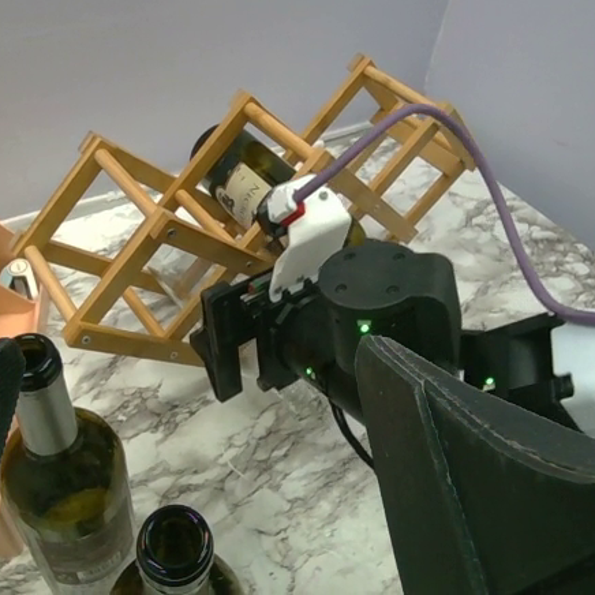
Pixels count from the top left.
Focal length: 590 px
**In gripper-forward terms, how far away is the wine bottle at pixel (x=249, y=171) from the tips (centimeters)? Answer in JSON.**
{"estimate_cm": 35.0}

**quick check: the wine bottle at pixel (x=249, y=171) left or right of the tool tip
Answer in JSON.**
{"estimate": "right"}

